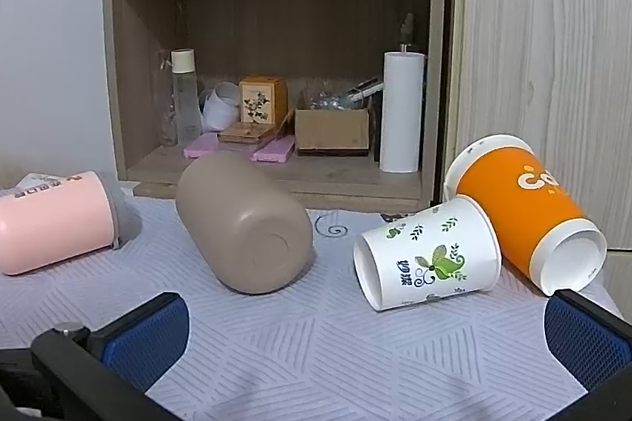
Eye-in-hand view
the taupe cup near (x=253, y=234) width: 7.3 cm
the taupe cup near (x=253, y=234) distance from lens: 34.7 cm
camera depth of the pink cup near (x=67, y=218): 37.4 cm
